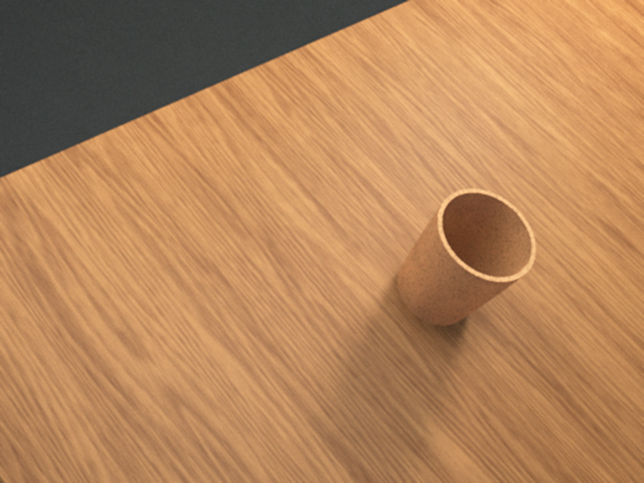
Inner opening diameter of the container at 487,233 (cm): 8.6 cm
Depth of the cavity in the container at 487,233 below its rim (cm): 10.2 cm
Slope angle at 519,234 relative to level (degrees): 89 degrees
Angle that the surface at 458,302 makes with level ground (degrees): 86 degrees
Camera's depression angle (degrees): 56 degrees
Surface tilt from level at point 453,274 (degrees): 88 degrees
